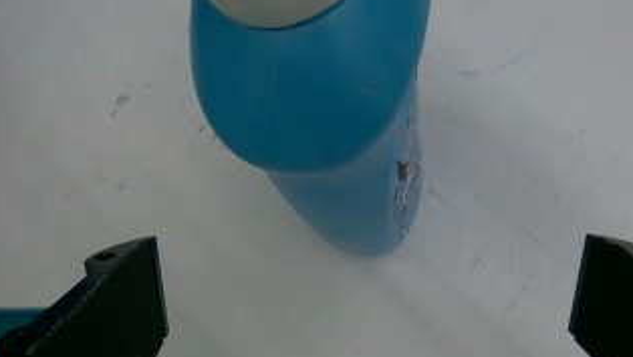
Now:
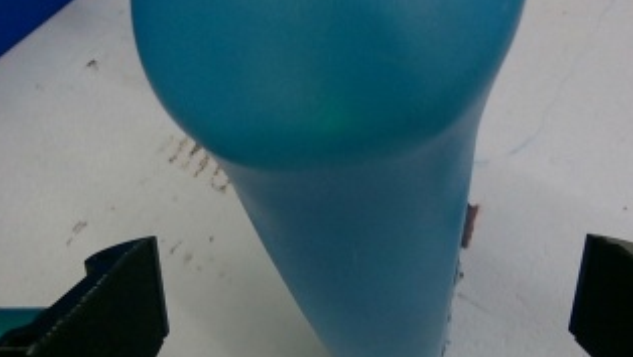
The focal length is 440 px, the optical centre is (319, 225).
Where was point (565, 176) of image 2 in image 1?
[541, 95]
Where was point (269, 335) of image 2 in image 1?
[277, 208]
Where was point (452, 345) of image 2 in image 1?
[415, 229]
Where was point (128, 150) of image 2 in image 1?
[158, 30]
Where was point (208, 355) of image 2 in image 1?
[231, 219]
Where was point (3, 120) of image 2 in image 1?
out of view
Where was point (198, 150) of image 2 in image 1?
hidden
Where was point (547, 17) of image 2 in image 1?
out of view
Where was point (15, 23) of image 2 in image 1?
out of view
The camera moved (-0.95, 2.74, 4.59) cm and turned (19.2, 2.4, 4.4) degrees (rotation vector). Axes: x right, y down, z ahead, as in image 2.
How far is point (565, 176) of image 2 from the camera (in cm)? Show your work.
Match in image 1: (541, 95)
Lens distortion: small
With the camera's turn undone = (541, 95) rotated by (-19.2, -2.4, -4.4) degrees = (505, 232)
Shift in x = 505 − 565 = -60 px
Pixels from centre = 505 − 319 = 186 px
Depth = (focal length × move right − pixels from centre × move ahead) ÷ shift = (440 × (-0.95) − 186 × 4.59) ÷ (-60) = (-418 − 853.74) ÷ (-60) = -1271.74 ÷ (-60) = 21.2 cm
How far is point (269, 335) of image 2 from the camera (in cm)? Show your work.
Match in image 1: (277, 208)
Lens distortion: small
With the camera's turn undone = (277, 208) rotated by (-19.2, -2.4, -4.4) degrees = (260, 364)
Shift in y = 364 − 335 = 29 px
Pixels from centre = 364 − 225 = 139 px
Depth = (focal length × move down − pixels from centre × move ahead) ÷ shift = (440 × 2.74 − 139 × 4.59) ÷ 29 = (1205.6 − 638.01) ÷ 29 = 567.59 ÷ 29 = 19.6 cm
